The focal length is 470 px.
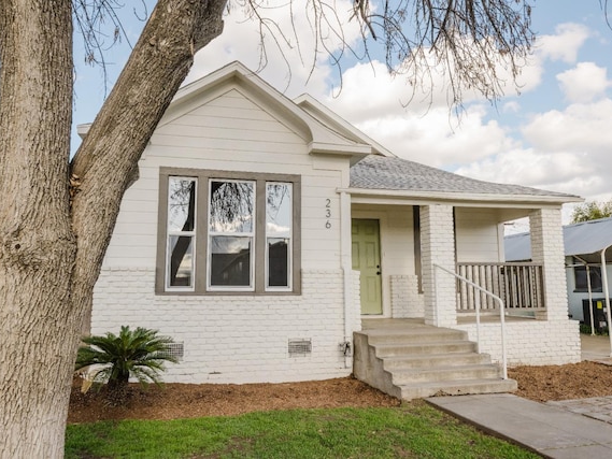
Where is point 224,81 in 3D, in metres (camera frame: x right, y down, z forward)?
(-1.30, -2.36, 7.57)

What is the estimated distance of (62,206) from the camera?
255 cm

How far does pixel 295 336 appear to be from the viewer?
7346mm

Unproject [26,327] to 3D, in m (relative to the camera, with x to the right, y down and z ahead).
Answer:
(-1.39, 0.49, 2.39)

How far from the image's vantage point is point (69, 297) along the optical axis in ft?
8.34

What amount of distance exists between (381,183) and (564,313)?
13.7 ft

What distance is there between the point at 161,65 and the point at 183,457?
3.14m

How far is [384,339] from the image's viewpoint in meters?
7.07

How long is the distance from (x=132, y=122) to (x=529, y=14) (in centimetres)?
405

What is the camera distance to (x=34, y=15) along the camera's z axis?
103 inches

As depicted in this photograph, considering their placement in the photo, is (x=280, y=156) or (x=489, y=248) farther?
(x=489, y=248)

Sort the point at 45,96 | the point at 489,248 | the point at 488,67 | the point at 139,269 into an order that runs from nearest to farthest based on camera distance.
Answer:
the point at 45,96 < the point at 488,67 < the point at 139,269 < the point at 489,248

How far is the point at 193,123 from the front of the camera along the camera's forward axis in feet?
24.4

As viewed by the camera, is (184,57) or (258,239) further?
(258,239)

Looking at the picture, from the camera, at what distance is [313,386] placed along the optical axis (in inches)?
272

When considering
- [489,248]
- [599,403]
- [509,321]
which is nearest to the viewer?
[599,403]

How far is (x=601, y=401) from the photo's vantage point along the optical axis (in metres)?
5.82

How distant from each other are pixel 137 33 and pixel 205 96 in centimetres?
273

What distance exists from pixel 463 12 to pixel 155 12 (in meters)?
3.59

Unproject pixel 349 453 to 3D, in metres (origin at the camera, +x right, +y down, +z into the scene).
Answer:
(0.37, 1.94, 4.10)

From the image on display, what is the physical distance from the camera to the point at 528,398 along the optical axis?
20.1ft

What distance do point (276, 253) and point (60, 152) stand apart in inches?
199
